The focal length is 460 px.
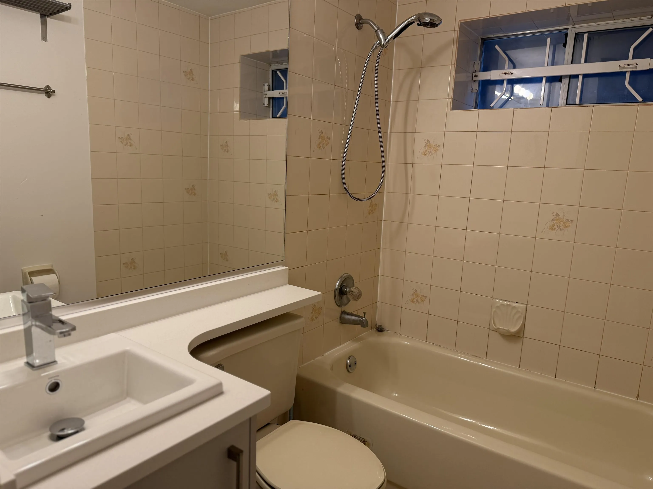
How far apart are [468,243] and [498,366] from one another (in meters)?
0.59

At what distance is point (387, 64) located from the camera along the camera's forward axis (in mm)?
2266

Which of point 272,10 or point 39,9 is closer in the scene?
point 39,9

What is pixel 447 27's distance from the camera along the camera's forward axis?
7.00 feet

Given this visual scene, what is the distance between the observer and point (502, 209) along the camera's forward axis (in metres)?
2.09

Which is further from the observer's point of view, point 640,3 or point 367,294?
point 367,294

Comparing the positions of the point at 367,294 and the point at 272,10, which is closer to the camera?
the point at 272,10

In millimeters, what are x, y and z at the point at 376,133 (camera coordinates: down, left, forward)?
(-547, -246, 2270)

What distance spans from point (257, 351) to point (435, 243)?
1.17 metres

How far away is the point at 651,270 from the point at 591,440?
75 centimetres

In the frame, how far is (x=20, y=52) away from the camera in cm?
103

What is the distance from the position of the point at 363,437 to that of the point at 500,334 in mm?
837

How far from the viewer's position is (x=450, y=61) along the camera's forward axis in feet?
7.02

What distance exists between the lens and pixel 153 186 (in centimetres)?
134

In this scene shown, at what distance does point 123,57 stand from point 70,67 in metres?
0.14

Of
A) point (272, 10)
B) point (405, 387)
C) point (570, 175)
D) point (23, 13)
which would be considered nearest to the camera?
point (23, 13)

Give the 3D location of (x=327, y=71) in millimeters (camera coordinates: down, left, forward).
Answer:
(-713, -6, 1888)

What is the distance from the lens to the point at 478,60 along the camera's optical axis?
227 centimetres

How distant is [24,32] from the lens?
3.40ft

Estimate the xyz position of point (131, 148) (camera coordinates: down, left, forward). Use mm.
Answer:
(-264, 536, 1266)

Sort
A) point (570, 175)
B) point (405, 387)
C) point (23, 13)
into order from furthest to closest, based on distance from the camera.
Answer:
point (405, 387), point (570, 175), point (23, 13)

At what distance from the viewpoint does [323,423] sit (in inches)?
73.8

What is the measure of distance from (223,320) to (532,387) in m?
1.47
